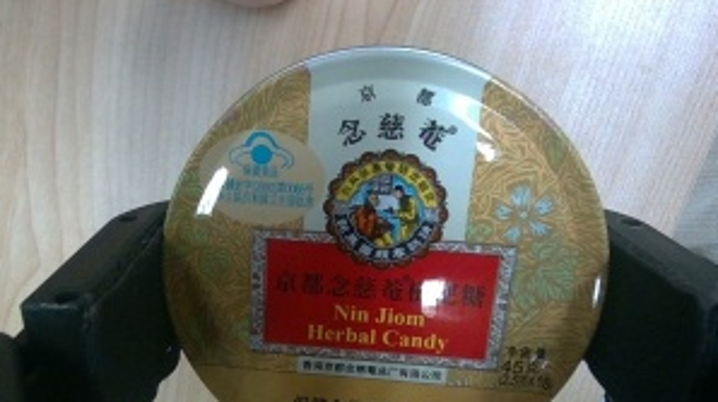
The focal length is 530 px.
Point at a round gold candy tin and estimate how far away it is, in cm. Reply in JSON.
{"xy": [386, 172], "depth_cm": 7.7}
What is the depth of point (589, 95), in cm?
18.6
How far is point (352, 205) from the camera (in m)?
0.078
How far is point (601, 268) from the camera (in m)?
0.080
